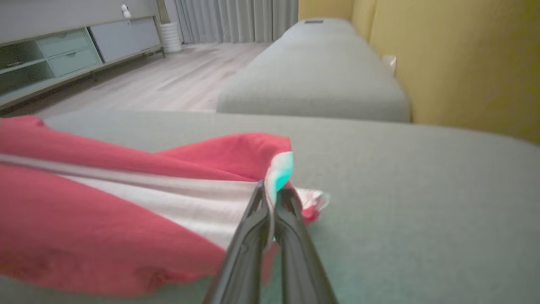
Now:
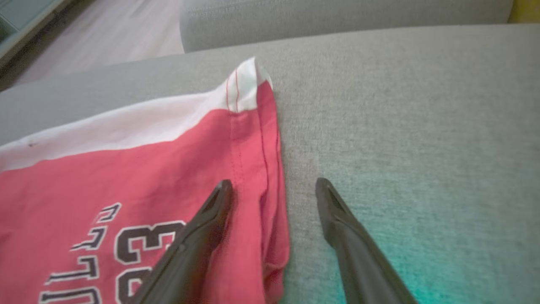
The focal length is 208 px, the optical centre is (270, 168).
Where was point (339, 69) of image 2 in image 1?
[310, 125]
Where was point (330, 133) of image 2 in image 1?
[304, 141]
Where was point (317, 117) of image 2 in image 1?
[300, 136]
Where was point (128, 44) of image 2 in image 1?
[152, 108]
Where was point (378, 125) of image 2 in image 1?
[322, 140]
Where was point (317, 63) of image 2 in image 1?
[301, 122]
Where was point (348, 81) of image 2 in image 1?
[313, 128]
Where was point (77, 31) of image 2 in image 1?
[107, 90]
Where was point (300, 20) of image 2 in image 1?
[292, 111]
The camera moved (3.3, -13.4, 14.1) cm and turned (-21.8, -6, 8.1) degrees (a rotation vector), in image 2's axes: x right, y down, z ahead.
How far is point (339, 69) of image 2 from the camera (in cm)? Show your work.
Match in image 1: (310, 125)
Lens distortion: small
With the camera's turn undone = (310, 125) rotated by (21.8, 6, -8.1) degrees = (329, 19)
Disparity in y = 19 - 69 = -50 px
Pixels from centre = 19 - 168 = -149 px
Depth = (focal length × move down - pixels from centre × move ahead) / disparity = (208 × (-13.4) - (-149) × 14.1) / (-50) = (-2787.2 - (-2100.9)) / (-50) = -686.3 / (-50) = 13.7 cm
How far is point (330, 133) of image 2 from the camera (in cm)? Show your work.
Match in image 1: (304, 141)
Lens distortion: small
With the camera's turn undone = (304, 141) rotated by (21.8, 6, -8.1) degrees = (322, 43)
Disparity in y = 43 - 133 = -90 px
Pixels from centre = 43 - 168 = -125 px
Depth = (focal length × move down - pixels from centre × move ahead) / disparity = (208 × (-13.4) - (-125) × 14.1) / (-90) = (-2787.2 - (-1762.5)) / (-90) = -1024.7 / (-90) = 11.4 cm
